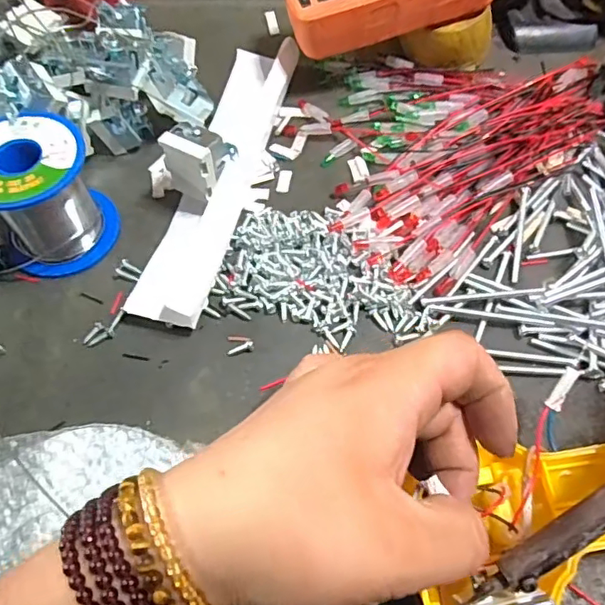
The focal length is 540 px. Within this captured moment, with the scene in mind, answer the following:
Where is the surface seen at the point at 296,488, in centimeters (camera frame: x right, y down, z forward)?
(-0.2, 5.0, 14.6)

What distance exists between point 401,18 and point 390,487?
295 millimetres

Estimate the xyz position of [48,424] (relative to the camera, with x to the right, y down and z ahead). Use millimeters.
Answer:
(-125, 60, 267)

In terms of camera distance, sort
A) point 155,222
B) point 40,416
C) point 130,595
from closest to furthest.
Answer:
point 130,595 → point 40,416 → point 155,222

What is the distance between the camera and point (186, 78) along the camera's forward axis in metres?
0.340

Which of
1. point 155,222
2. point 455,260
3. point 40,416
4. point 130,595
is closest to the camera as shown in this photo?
point 130,595

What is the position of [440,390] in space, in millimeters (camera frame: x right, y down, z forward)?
(44, 28, 171)

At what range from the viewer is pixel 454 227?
307 millimetres

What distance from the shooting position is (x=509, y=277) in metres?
0.296

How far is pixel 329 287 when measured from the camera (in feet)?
0.970

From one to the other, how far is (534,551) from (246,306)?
0.581ft

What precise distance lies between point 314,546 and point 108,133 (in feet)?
0.973

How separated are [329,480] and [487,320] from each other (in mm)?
169

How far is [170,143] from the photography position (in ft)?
0.971

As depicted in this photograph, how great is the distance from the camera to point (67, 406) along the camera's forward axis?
27.4cm

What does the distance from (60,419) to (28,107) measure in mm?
167

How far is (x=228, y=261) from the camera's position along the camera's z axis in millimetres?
309

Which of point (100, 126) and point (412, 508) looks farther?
point (100, 126)

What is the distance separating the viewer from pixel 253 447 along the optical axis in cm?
15.9

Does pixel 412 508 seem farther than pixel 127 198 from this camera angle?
No

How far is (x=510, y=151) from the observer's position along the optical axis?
1.082 feet

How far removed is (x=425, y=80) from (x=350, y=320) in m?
0.184

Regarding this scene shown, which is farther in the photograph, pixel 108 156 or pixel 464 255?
pixel 108 156
